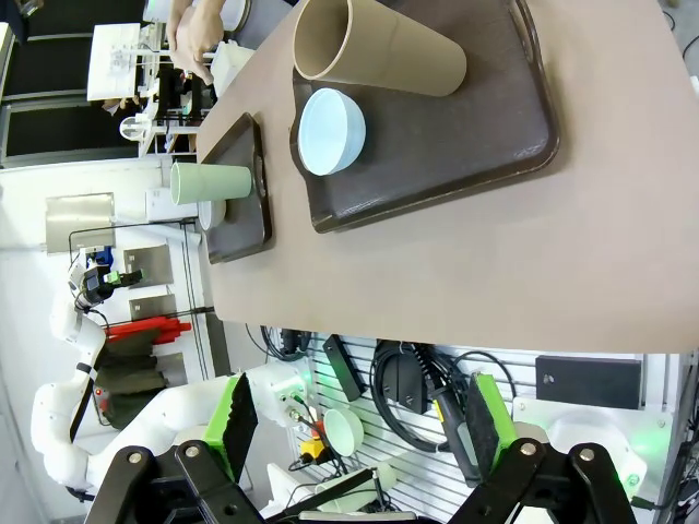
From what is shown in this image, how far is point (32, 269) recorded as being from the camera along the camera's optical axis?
10.037 feet

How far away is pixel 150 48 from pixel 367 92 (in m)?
3.02

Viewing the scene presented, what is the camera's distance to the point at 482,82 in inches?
13.69

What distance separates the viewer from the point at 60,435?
72.1 cm

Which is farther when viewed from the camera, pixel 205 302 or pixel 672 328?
pixel 205 302

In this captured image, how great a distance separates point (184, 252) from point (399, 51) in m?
4.15

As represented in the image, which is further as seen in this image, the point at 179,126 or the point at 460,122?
the point at 179,126

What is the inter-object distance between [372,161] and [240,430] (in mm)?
426

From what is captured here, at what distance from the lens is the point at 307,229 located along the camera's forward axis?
0.64 metres

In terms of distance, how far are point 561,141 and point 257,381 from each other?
0.89 metres

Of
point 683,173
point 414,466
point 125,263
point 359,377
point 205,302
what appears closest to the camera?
point 683,173

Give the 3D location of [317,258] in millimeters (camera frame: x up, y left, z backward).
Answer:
(21, 60, -631)

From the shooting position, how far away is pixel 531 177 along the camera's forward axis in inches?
12.99

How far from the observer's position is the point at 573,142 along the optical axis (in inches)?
11.44

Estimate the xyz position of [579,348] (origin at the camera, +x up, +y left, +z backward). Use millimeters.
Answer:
(-70, -202, -312)

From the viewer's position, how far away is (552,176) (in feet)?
1.03

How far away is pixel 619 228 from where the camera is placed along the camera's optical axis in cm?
27.1

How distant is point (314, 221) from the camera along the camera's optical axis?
1.915 feet

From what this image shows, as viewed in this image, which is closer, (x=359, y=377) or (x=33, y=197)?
(x=359, y=377)

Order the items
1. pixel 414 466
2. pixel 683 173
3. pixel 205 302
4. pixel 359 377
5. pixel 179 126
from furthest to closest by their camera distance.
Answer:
pixel 205 302 → pixel 179 126 → pixel 359 377 → pixel 414 466 → pixel 683 173

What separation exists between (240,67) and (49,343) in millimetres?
3230

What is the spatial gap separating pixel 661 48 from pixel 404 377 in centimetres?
63.0

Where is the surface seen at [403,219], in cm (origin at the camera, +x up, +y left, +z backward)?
(6.1, -5.9, -46.9)
